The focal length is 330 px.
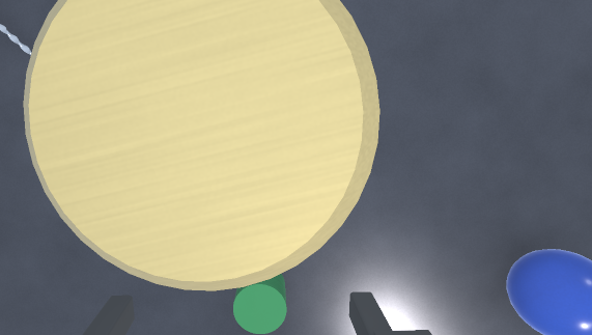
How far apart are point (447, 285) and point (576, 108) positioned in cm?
11.5

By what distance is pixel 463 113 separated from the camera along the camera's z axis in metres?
0.183

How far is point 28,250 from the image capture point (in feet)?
0.585

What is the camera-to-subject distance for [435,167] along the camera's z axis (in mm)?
187

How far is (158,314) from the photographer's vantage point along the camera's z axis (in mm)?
190

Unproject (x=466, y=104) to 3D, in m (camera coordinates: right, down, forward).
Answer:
(0.087, -0.033, 0.183)

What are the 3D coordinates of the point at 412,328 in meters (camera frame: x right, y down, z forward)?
(0.065, 0.092, 0.201)

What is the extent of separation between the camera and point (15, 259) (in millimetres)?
179

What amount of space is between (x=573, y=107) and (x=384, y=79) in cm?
9.9

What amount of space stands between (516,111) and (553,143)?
0.086 ft

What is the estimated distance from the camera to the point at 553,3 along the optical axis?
0.178m

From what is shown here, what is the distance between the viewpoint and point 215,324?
193 mm

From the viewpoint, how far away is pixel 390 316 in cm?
19.9
